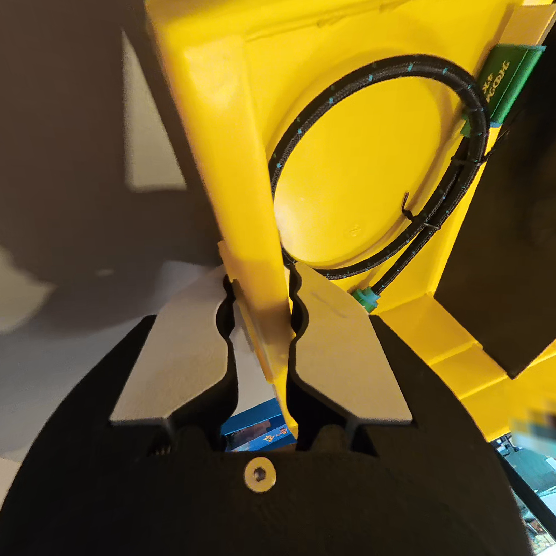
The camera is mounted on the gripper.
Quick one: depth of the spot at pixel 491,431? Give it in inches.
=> The camera is 7 inches from the spot at pixel 491,431.
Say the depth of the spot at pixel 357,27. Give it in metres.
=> I'd say 0.10 metres.
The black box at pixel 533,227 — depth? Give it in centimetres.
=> Roughly 15 centimetres from the viewpoint.
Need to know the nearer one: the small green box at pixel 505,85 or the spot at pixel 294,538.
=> The spot at pixel 294,538, I think.
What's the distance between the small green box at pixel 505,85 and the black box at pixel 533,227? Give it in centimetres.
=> Roughly 7 centimetres.
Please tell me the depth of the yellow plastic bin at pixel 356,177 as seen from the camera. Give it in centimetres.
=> 14 centimetres.
